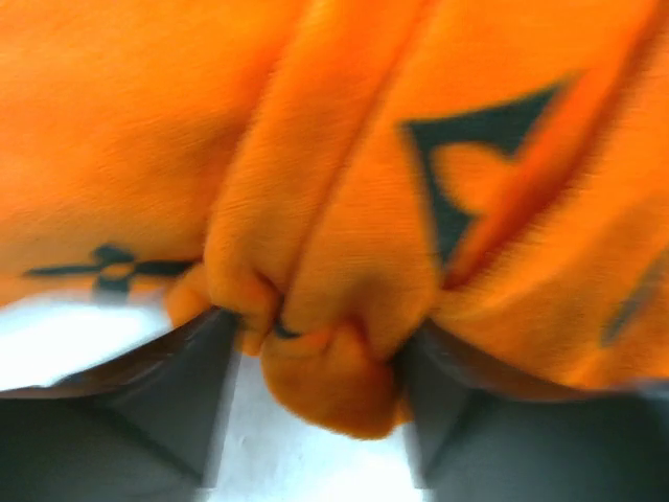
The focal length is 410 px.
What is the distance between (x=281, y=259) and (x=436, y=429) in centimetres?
6.1

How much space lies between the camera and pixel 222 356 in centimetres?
12.0

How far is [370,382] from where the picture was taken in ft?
0.431

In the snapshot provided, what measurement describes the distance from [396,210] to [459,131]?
0.026 m

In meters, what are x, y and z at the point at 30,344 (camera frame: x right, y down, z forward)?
(-0.133, 0.039, 0.178)

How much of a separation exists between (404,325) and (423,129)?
0.179 ft

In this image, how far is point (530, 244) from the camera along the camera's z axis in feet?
0.373

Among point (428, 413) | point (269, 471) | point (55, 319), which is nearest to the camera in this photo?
point (428, 413)

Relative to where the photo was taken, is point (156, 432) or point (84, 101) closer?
point (156, 432)

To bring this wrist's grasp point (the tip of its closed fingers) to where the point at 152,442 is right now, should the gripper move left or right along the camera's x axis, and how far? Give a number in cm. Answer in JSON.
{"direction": "left", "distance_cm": 2.8}

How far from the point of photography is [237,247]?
0.383 ft

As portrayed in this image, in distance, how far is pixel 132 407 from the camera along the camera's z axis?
0.220 feet

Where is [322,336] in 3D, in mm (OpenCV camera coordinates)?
(-3, 25, 128)

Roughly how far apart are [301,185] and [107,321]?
11.8 cm

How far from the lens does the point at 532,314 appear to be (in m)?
0.117

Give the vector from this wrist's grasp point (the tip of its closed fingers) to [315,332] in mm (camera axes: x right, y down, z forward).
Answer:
(0, 6, -23)

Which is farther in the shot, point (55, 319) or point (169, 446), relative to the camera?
point (55, 319)

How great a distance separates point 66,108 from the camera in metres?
0.114

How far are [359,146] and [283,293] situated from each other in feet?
0.157

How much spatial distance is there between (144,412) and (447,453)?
5.5 centimetres

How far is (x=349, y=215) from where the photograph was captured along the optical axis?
0.362ft

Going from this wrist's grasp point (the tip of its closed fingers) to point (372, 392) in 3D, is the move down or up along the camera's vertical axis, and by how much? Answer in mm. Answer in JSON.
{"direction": "down", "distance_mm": 27}

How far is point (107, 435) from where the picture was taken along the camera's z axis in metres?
0.060

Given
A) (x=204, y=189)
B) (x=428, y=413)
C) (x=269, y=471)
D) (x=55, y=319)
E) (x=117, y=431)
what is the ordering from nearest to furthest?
(x=117, y=431) → (x=428, y=413) → (x=204, y=189) → (x=55, y=319) → (x=269, y=471)

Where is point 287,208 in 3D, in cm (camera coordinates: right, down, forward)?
(-1.2, -1.3, 11.3)

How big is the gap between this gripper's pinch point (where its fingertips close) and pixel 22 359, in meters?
0.138

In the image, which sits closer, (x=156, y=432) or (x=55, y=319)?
(x=156, y=432)
